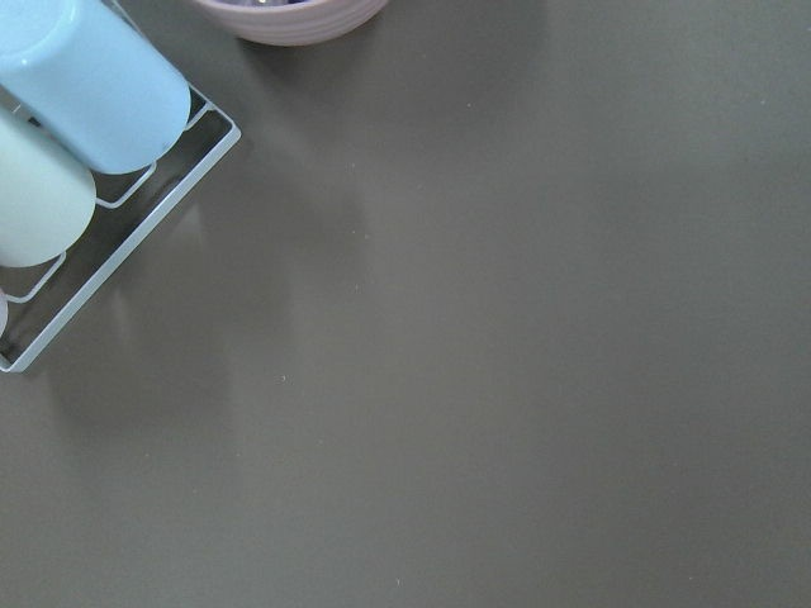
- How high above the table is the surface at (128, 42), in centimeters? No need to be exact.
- 13 cm.
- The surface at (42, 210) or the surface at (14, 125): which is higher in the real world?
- The surface at (14, 125).
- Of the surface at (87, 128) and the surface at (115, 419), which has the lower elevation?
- The surface at (115, 419).
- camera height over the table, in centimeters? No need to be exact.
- 39 cm.
